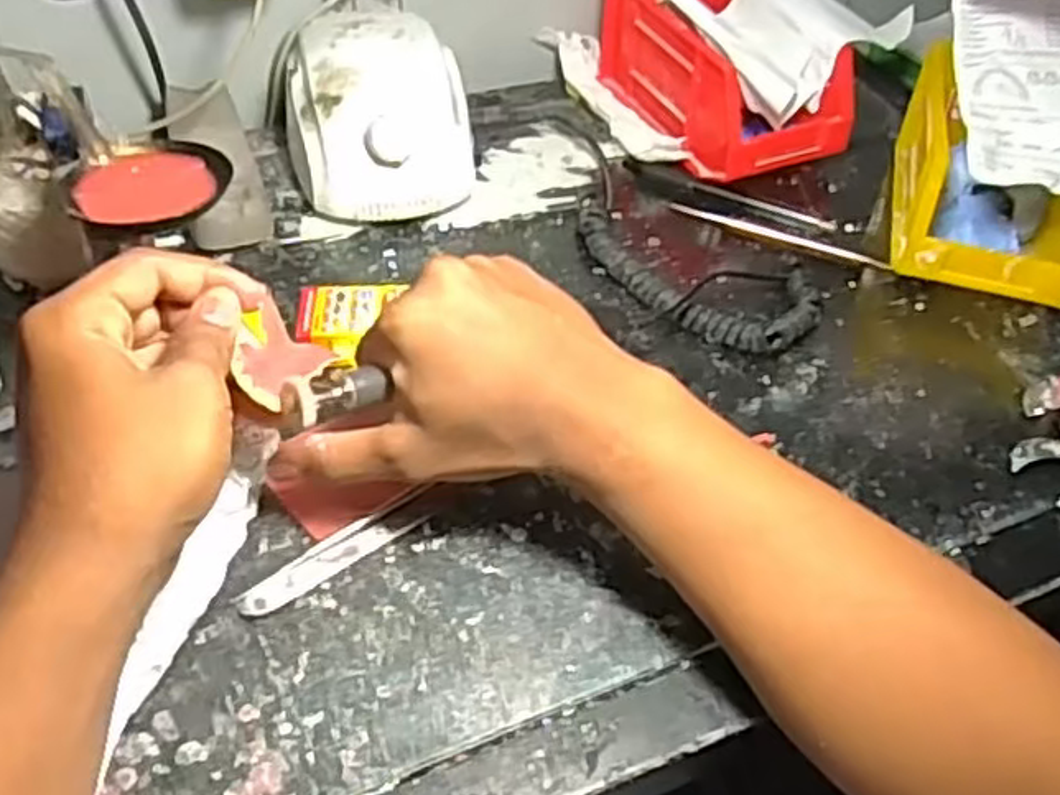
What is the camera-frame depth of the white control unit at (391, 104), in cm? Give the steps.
Edge pixels: (381, 8), (381, 224)
Real size parallel to the image plane ~ 13.4 cm
Size in pixels = 224 - 8 = 216 px
Focal length ~ 1010 px
Distance from the camera = focal length * real size / size in pixels = 1010 * 13.4 / 216 = 62.7 cm
